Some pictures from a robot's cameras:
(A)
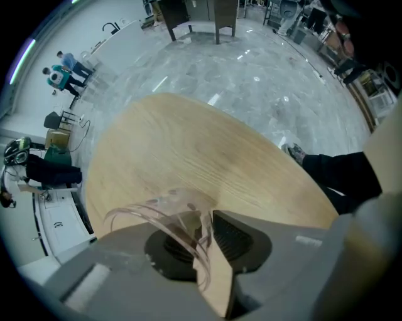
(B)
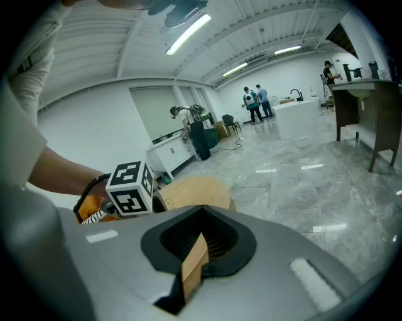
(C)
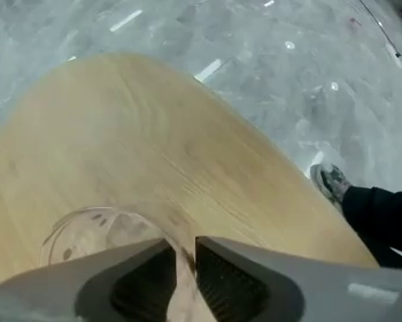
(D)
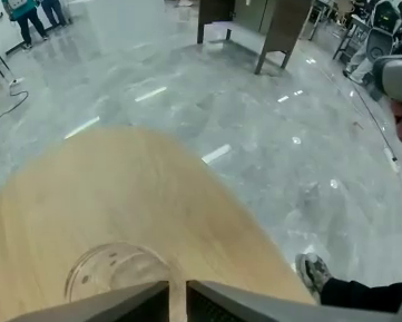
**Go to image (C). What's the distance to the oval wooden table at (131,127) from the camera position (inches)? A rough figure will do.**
6 inches

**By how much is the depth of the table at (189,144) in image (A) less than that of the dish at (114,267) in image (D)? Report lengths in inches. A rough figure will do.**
1 inch

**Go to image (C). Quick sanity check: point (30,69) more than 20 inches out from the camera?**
yes

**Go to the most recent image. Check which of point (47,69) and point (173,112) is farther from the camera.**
point (47,69)

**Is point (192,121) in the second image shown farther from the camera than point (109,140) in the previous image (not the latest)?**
yes

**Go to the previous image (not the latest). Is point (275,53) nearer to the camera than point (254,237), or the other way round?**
point (254,237)

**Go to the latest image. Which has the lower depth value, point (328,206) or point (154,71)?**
point (328,206)

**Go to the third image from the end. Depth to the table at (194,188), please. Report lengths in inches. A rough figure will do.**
18 inches

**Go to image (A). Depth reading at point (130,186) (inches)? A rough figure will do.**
5 inches

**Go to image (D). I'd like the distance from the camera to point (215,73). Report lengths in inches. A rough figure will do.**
50 inches

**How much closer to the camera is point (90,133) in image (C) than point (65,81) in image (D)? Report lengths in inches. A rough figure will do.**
39 inches

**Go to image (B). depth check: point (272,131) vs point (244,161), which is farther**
point (272,131)

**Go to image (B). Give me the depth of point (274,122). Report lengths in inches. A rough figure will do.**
102 inches

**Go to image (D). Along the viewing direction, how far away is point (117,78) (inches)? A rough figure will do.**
45 inches

